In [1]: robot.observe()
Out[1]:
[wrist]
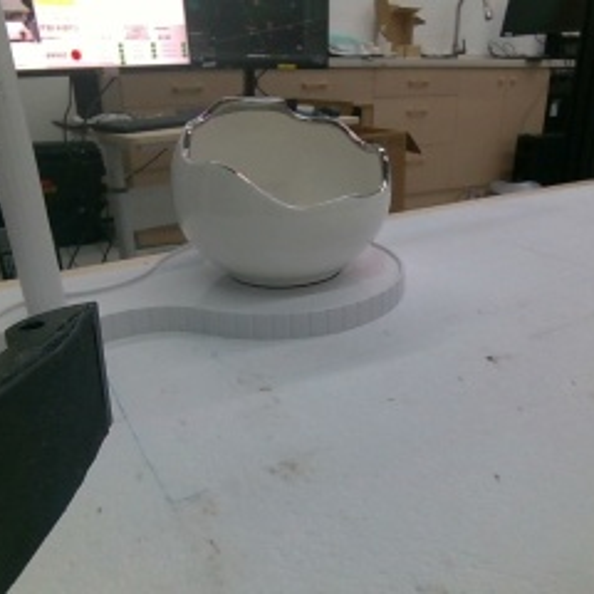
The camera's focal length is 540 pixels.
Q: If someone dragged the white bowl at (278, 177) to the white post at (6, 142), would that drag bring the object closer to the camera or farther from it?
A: Closer
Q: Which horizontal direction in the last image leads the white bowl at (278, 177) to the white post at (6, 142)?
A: Left
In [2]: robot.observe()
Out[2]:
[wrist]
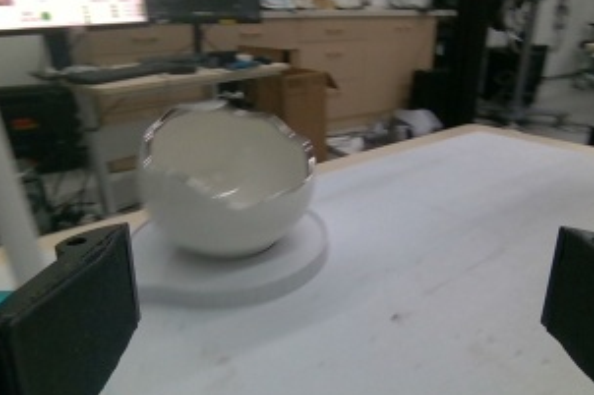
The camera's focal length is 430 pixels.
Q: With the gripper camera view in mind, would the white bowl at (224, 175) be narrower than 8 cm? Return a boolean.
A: False
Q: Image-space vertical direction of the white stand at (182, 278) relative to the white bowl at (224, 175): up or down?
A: Down
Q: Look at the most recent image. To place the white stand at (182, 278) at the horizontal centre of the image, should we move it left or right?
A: Right
